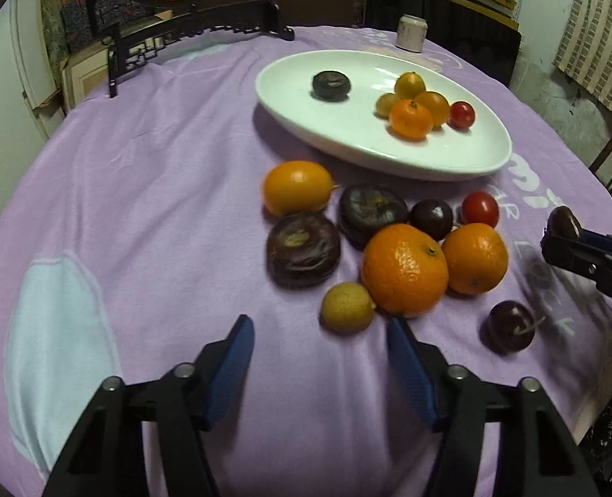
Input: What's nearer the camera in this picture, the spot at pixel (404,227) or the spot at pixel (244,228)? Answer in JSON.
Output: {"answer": "spot at pixel (404,227)"}
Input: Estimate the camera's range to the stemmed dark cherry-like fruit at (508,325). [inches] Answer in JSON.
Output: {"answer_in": 4.0}
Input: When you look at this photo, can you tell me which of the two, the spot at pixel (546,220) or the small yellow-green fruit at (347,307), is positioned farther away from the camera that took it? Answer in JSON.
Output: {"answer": "spot at pixel (546,220)"}
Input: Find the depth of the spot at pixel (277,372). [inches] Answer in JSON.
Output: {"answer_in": 4.3}
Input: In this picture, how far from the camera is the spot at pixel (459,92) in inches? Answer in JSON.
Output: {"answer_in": 9.8}
